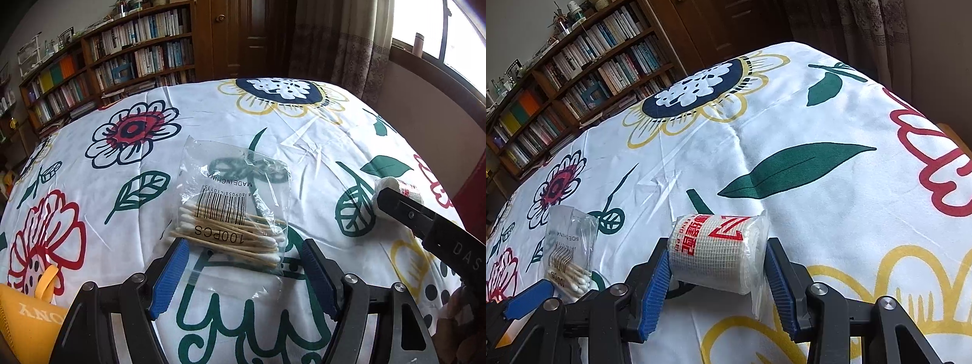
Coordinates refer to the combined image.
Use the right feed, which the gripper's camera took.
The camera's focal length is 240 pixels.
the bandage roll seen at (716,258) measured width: 4.4 cm.
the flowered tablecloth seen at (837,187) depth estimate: 13.6 cm.
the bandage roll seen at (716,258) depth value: 9.8 cm.
